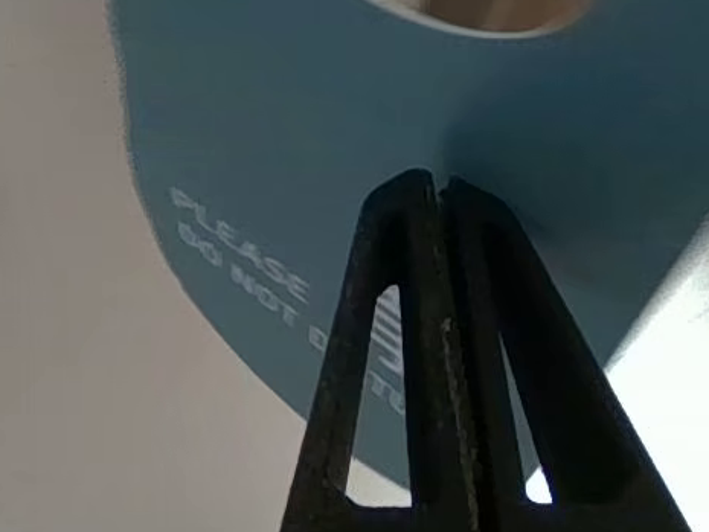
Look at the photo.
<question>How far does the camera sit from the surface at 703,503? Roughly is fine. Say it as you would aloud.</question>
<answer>one hundred twenty-three centimetres</answer>
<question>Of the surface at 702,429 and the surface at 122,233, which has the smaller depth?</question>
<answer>the surface at 122,233</answer>
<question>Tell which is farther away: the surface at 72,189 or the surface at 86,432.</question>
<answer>the surface at 86,432</answer>
